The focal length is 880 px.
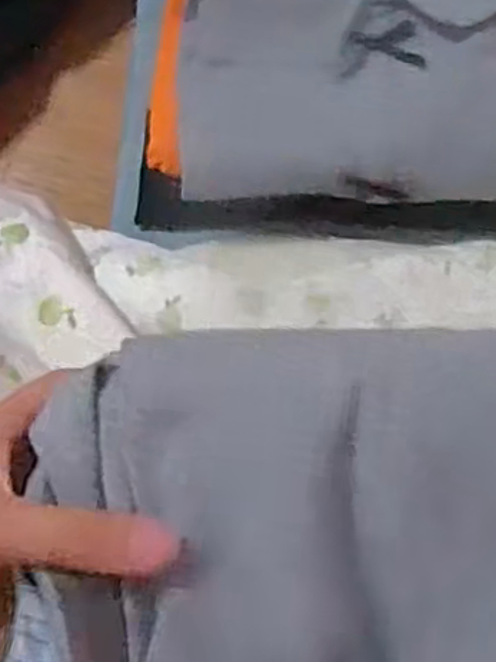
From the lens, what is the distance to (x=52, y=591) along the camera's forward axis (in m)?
0.296

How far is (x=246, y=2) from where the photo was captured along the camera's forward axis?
0.529 m

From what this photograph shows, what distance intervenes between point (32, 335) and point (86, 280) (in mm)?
43

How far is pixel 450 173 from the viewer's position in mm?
516

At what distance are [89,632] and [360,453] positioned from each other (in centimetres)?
10.8

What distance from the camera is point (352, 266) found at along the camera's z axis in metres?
0.520

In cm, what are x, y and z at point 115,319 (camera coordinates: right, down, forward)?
(-7.1, -0.7, 49.1)

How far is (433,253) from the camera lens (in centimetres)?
53.8

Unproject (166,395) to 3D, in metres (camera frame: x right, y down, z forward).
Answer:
(-0.029, 0.023, 0.333)

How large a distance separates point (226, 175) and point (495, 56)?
0.175 meters

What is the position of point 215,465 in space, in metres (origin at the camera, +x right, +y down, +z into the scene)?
(-0.011, 0.048, 0.324)

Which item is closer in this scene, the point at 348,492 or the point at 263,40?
the point at 348,492

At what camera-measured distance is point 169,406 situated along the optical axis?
1.088 ft

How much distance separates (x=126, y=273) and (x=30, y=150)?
21.4 centimetres

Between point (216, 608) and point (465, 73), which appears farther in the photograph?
point (465, 73)

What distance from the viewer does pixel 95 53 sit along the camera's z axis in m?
0.664

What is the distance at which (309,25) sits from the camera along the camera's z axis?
0.524 meters

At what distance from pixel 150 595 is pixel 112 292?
0.738 feet

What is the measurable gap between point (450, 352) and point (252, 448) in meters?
0.080

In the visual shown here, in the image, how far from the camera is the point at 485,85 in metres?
0.504

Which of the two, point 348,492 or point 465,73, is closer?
point 348,492
